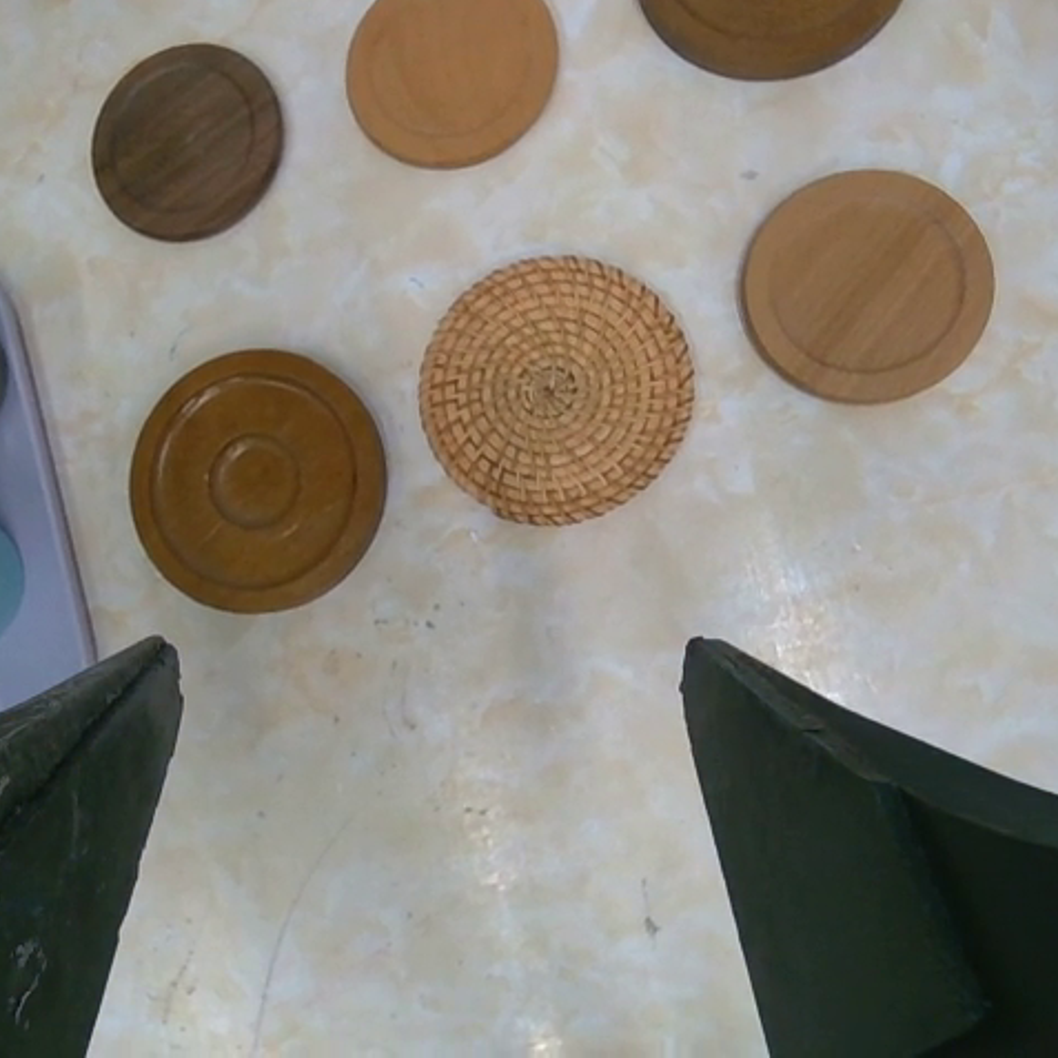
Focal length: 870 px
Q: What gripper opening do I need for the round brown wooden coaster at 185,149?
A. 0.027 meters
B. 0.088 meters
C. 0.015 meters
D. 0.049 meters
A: B. 0.088 meters
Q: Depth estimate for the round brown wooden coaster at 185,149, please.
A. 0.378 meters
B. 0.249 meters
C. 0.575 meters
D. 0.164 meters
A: A. 0.378 meters
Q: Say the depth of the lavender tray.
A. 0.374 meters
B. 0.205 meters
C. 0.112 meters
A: A. 0.374 meters
